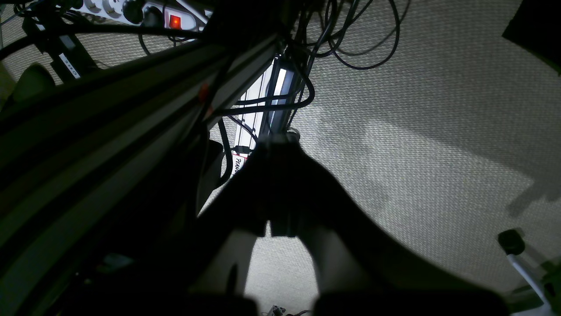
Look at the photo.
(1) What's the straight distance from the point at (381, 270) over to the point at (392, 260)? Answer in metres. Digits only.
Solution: 0.005
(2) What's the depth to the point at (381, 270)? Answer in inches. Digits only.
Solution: 2.0
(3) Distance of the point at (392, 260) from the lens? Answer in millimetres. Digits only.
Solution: 54
